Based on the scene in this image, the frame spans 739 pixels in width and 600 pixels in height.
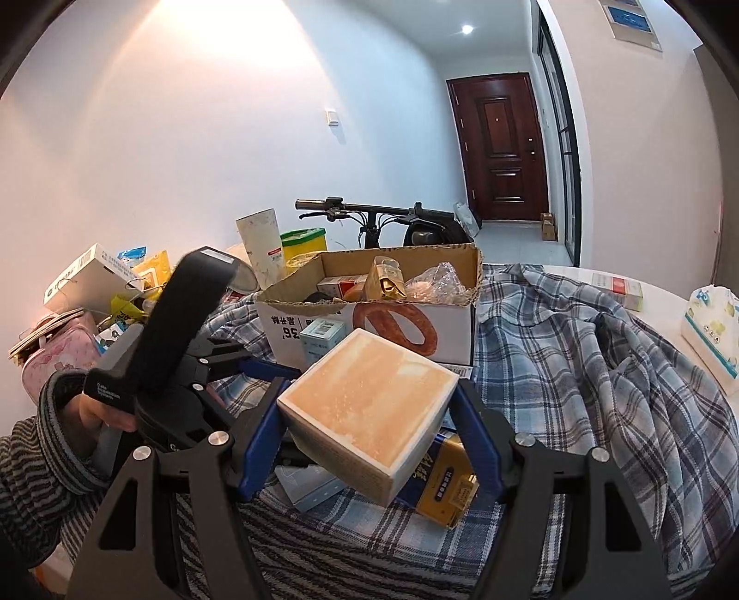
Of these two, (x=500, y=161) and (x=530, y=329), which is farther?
(x=500, y=161)

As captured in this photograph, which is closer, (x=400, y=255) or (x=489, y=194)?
(x=400, y=255)

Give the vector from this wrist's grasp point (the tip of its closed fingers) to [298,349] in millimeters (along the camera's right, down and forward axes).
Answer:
(-71, 4, 146)

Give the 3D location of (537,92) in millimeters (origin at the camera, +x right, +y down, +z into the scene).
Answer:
(2077, -2660, 2240)

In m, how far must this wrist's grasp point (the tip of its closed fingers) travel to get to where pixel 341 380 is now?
0.032

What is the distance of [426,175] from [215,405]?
2.627 m

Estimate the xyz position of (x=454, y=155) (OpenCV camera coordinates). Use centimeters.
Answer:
(110.4, -195.3, 313.6)

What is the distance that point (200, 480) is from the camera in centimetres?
5.3

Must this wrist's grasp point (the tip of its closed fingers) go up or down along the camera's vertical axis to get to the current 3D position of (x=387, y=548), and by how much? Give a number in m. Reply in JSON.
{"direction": "down", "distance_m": 0.107}

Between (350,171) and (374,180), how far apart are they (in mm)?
247

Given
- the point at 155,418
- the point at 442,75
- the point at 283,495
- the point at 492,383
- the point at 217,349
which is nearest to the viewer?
the point at 155,418

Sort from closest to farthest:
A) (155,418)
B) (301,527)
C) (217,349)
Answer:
(155,418) < (301,527) < (217,349)

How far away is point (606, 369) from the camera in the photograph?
0.536ft

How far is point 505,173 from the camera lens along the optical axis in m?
3.225

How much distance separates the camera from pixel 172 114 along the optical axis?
580mm

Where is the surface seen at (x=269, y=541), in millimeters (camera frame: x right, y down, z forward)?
(-60, 142, 122)

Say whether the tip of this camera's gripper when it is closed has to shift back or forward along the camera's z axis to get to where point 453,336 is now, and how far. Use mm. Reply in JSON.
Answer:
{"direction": "forward", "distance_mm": 62}

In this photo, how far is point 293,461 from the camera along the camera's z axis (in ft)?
0.471

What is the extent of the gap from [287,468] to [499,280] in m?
0.365

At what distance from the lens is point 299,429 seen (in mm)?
94

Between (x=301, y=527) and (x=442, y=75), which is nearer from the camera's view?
(x=301, y=527)

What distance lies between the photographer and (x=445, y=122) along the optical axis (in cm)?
283.6

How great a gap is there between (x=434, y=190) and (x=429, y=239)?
5.569 ft

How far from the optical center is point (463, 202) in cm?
353.7

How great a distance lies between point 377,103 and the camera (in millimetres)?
1562

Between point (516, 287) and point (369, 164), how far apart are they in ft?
4.867

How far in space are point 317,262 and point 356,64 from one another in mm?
1766
